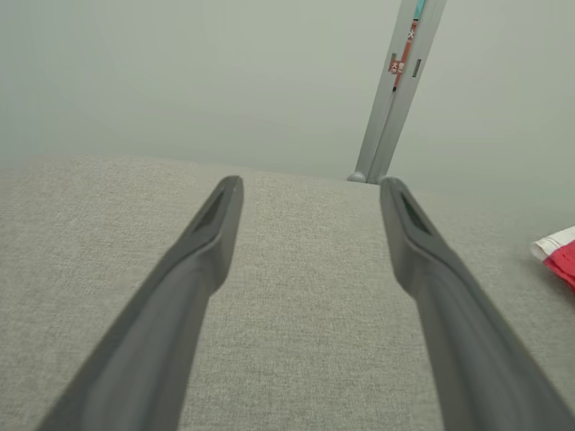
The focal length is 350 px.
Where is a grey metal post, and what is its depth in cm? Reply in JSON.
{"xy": [389, 119], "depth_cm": 72.0}
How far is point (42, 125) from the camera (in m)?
0.697
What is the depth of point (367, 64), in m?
0.665
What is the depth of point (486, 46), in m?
0.655
